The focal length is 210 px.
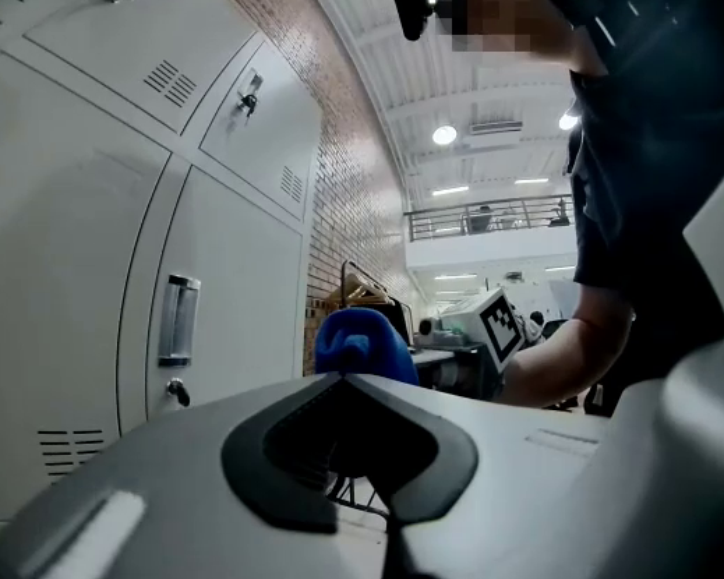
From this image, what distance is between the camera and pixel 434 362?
170 mm

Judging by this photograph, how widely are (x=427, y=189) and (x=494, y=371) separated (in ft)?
20.324

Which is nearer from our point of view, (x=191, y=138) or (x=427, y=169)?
(x=191, y=138)

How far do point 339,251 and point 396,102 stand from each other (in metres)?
4.020

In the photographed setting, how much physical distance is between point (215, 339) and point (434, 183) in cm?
619.9

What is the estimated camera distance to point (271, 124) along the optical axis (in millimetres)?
336

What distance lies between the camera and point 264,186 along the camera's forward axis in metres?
0.328

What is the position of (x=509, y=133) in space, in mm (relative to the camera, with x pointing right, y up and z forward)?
(3539, 3526, 3651)

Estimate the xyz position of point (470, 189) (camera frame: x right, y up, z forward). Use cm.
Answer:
(311.1, 276.5, 525.5)

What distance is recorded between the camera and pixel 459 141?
161.84 inches

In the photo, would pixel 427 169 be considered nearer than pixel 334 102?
No

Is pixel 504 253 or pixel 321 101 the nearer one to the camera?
pixel 321 101

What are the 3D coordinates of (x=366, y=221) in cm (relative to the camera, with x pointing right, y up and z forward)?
(5.7, 80.6, 240.1)

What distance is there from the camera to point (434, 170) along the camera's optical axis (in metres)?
4.886

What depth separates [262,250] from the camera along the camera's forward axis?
0.326 meters

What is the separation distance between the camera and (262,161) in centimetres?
32.1

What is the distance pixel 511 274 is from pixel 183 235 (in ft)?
20.460

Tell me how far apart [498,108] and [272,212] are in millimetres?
5665

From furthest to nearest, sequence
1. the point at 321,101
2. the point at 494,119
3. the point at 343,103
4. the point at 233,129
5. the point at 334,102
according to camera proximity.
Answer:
the point at 494,119, the point at 343,103, the point at 334,102, the point at 321,101, the point at 233,129

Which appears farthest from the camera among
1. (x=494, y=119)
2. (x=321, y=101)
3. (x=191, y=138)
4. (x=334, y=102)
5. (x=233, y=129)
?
(x=494, y=119)

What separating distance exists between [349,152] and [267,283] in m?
2.230

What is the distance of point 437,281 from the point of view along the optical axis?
564.4 cm

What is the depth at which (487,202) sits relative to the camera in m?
5.107
